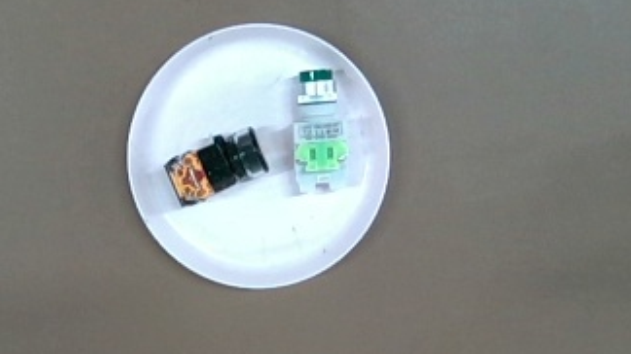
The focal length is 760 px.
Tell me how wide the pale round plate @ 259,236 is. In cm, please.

18.6 cm

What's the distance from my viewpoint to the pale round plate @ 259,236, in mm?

559 mm

